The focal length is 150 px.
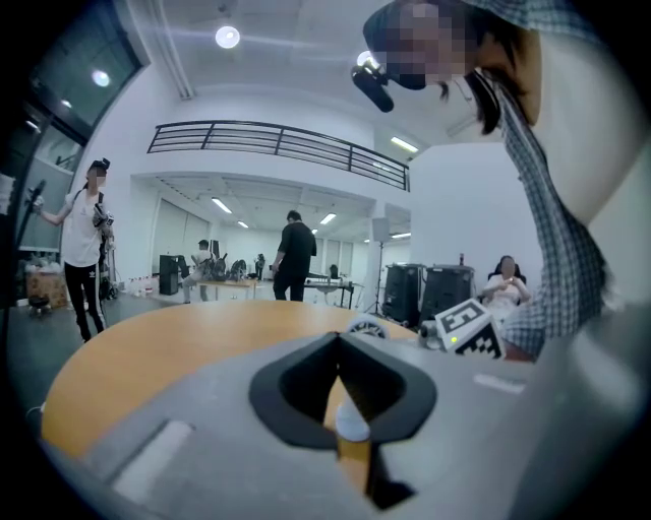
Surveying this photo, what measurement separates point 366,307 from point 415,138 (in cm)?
456.0

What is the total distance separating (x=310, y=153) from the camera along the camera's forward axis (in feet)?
8.102

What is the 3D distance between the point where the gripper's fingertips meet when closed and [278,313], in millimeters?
589

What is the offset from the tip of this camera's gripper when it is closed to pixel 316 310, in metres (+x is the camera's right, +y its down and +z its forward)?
(-0.066, 0.202, 0.616)

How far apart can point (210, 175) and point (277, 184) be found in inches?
47.20

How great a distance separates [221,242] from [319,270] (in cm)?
367.1

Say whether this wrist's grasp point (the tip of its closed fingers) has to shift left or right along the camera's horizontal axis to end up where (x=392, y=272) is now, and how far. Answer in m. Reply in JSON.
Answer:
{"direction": "right", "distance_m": 1.047}

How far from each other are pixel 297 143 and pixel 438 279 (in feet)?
10.275

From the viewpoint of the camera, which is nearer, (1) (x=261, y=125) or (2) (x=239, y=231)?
(1) (x=261, y=125)

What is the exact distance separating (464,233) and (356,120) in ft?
10.802

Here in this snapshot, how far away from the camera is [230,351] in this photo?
0.295 metres

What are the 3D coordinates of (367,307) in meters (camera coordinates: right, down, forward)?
(0.708, 0.893, 2.666)

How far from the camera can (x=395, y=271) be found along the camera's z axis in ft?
7.701

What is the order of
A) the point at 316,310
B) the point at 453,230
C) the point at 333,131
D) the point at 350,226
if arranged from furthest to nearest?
the point at 350,226 → the point at 333,131 → the point at 453,230 → the point at 316,310

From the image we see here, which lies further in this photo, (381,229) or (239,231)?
(239,231)

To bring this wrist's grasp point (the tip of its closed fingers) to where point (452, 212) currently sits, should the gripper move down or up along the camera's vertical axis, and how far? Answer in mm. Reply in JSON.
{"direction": "up", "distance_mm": 799}

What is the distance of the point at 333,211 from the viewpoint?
12.349 feet

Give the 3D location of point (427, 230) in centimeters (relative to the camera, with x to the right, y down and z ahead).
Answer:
(182.3, -52.2, 251.8)

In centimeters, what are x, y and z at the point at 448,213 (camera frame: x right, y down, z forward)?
(199.1, -74.5, 212.9)

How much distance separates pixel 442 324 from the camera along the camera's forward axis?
16.3cm

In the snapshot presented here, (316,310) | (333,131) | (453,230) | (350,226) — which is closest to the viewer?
(316,310)

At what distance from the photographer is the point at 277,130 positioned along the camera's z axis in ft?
7.545

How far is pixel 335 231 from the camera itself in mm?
4785

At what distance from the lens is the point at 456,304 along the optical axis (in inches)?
51.93

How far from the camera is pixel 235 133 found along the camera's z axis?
2073mm

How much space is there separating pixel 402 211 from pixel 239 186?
3.538 meters
